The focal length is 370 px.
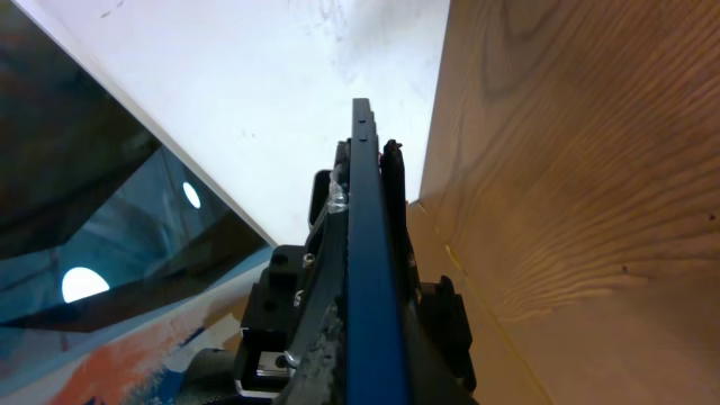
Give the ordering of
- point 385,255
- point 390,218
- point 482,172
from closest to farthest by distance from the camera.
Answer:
point 385,255 < point 390,218 < point 482,172

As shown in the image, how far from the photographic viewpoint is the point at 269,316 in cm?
16.9

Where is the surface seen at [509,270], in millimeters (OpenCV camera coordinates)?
(261, 120, 625)

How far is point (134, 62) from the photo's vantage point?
1.018ft

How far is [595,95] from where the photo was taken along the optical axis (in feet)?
0.978

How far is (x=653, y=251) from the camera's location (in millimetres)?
319

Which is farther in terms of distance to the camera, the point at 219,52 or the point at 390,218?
the point at 219,52

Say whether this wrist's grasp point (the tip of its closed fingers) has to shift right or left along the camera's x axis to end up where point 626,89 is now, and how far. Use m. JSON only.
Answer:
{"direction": "right", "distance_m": 0.202}

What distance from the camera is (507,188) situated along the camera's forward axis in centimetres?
49.6

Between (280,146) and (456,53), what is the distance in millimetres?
257

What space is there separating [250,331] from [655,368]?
0.452m

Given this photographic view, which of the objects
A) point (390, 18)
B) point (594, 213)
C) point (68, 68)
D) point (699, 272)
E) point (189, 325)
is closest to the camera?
point (699, 272)

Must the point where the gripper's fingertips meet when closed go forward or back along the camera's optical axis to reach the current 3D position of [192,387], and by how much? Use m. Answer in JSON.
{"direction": "forward", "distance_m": 0.107}

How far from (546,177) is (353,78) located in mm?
254

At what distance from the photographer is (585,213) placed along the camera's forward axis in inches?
14.83

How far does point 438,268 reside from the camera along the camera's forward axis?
0.887 m

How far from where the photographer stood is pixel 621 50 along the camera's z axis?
260 mm

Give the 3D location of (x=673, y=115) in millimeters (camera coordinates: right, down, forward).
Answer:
(218, -59, 249)

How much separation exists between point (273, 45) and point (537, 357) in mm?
700

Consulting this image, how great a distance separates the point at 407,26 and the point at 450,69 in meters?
0.096

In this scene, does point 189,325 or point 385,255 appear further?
point 189,325

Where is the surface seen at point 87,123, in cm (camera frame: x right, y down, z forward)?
(-30.4, -8.8, 40.8)

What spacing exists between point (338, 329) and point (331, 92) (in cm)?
41.1

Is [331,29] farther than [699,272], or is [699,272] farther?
[331,29]

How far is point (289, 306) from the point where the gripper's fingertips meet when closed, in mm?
84

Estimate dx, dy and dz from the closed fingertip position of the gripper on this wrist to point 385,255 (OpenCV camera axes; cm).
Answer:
(0.7, -2.2, -0.9)

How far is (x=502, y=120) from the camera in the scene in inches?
17.16
